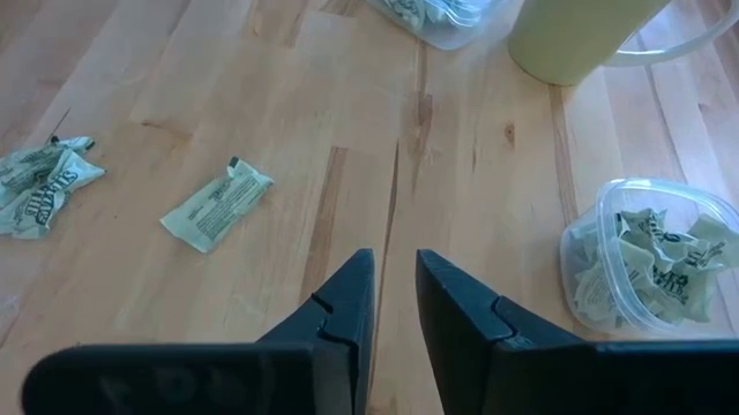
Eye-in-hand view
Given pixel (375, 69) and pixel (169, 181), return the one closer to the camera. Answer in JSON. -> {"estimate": "pixel (169, 181)"}
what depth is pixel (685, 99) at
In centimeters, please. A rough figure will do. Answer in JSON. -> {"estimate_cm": 33}
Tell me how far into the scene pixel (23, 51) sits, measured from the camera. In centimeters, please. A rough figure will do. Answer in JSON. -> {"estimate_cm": 25}
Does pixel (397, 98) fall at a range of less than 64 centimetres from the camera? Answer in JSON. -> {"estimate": true}
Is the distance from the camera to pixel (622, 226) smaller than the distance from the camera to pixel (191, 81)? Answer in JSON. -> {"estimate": true}
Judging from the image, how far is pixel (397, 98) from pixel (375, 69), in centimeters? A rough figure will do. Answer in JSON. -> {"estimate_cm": 3}
